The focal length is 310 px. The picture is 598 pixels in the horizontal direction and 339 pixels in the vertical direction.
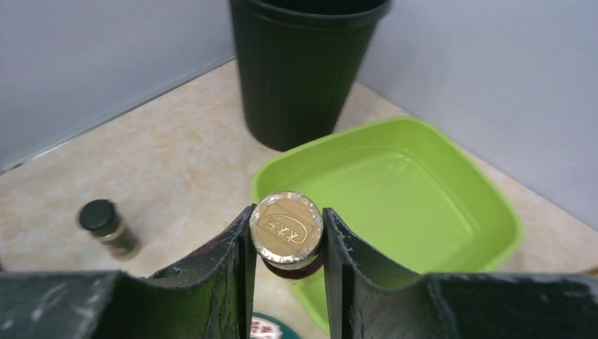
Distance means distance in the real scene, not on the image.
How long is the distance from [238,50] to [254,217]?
39.1 centimetres

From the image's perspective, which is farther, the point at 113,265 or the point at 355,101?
the point at 355,101

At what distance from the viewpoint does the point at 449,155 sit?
52.6 cm

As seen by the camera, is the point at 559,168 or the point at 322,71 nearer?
the point at 322,71

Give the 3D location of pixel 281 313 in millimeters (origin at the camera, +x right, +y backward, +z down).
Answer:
(-24, -406, 190)

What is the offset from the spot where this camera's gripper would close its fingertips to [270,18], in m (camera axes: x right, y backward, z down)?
(-0.029, -0.199, -0.195)

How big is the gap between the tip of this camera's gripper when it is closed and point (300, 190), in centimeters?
37.0

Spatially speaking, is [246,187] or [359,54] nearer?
[359,54]

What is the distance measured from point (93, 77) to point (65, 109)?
0.079 m

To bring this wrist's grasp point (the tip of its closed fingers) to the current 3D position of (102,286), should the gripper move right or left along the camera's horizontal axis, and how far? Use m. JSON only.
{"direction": "left", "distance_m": 0.018}

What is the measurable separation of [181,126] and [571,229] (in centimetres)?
74.1

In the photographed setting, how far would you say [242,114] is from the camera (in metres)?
0.614

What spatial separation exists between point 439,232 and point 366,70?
391mm

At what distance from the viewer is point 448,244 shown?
1.616ft

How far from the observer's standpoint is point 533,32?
1.494ft

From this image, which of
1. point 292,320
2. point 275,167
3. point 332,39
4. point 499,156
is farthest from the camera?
point 499,156

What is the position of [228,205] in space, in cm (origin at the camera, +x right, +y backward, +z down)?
(-11.3, -49.1, 5.5)

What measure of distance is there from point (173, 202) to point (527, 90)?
60.8 cm

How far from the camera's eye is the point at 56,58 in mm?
509

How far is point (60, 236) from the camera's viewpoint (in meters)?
0.432

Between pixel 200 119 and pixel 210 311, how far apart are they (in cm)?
57.5

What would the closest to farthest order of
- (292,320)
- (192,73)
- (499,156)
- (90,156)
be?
(292,320) < (90,156) < (499,156) < (192,73)

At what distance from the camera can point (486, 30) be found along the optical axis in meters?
0.495

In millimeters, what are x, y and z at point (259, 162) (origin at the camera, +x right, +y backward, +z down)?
(-71, -549, -17)

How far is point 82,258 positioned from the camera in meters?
0.418

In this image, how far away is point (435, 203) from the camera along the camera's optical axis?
535 millimetres

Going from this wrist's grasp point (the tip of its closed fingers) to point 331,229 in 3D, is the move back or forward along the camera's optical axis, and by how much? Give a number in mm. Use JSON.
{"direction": "back", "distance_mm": 37}
